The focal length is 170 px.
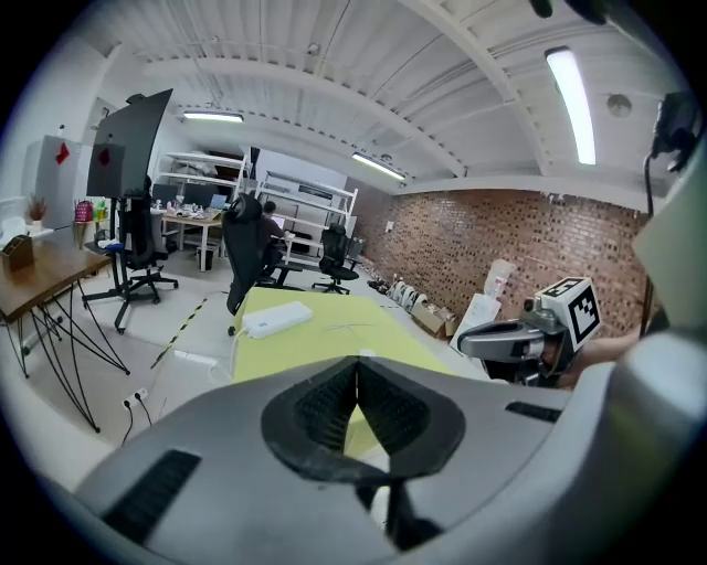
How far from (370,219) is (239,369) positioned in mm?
5720

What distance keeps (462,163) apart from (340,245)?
2.734 m

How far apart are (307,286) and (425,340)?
6.578 ft

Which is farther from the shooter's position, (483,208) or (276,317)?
(483,208)

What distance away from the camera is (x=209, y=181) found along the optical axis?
244.3cm

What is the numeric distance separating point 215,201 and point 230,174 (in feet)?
8.838

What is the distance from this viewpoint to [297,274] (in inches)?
122.30

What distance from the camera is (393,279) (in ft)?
13.002

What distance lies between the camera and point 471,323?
188.2cm

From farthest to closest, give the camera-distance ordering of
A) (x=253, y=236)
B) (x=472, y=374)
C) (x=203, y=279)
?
(x=203, y=279)
(x=472, y=374)
(x=253, y=236)

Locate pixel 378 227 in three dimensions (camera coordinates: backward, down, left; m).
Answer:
(-4.969, -1.535, -0.770)

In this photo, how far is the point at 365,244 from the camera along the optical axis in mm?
5592

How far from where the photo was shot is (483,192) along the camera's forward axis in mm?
2148

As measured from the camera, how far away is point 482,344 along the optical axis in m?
0.162

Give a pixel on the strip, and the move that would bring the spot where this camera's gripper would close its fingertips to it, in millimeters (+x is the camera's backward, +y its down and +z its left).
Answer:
(276, 319), offset (-347, 70, 233)

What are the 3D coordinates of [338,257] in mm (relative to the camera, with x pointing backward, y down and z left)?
(-2727, -331, 243)

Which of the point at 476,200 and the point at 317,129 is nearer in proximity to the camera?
the point at 476,200

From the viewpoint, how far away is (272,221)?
82.29 inches
